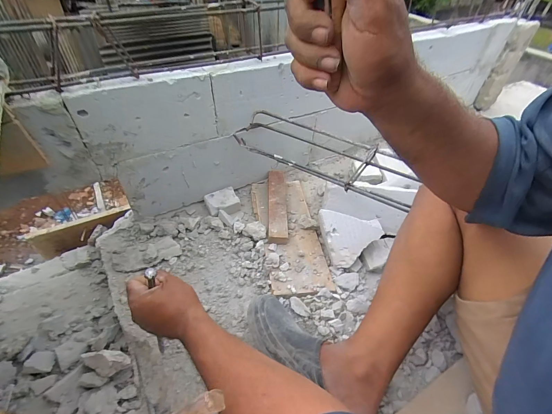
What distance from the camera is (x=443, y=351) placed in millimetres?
560

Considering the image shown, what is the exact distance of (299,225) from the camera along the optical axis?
2.543 ft

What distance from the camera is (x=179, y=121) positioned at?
674 mm

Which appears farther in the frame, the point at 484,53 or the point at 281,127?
the point at 484,53

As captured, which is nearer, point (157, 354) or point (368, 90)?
point (368, 90)

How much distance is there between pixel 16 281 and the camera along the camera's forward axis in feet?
2.481

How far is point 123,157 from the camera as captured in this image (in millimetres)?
659

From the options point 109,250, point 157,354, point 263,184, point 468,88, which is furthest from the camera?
point 468,88

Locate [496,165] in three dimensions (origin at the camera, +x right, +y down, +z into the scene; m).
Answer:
(0.239, -0.045, 0.299)

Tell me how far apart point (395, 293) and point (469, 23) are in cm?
111.4

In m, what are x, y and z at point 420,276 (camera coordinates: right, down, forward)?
(0.232, 0.113, 0.443)

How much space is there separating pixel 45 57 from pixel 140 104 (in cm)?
18.1

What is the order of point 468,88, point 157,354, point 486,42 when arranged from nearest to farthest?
point 157,354 < point 486,42 < point 468,88

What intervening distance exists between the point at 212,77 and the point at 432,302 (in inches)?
25.40

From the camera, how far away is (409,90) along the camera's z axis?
0.234m

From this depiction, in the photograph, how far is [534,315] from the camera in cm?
24.6

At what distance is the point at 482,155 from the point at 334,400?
29.2cm

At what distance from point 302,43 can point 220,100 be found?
0.510 meters

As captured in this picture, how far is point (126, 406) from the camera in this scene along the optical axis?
1.728ft

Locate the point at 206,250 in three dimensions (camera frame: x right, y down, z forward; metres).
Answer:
(-0.184, 0.116, 0.733)

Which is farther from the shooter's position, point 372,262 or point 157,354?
point 372,262

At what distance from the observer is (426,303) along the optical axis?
1.439 ft

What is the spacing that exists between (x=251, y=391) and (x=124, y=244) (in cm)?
61.1
